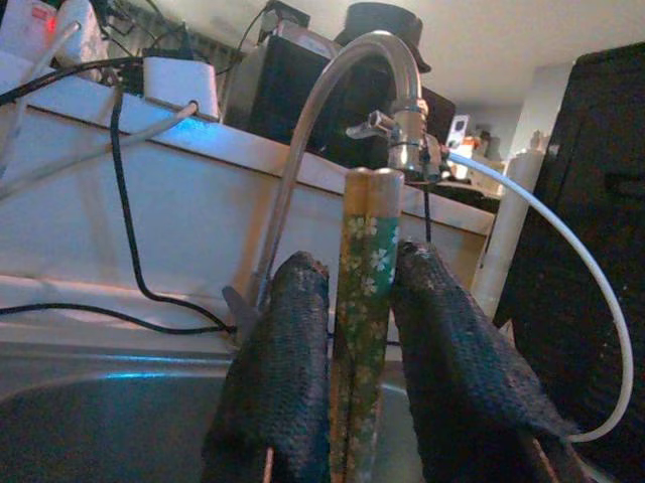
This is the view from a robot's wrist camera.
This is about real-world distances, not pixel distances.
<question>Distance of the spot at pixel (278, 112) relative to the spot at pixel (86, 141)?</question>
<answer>21.5 centimeters</answer>
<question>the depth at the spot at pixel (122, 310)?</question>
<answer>43.0 centimeters</answer>
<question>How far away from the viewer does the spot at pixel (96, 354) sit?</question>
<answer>37.0 centimeters</answer>
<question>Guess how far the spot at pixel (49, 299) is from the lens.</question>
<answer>40.3 centimeters</answer>
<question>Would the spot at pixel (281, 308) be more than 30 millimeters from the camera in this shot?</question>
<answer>Yes</answer>
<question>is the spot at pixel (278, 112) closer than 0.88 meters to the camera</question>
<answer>Yes</answer>
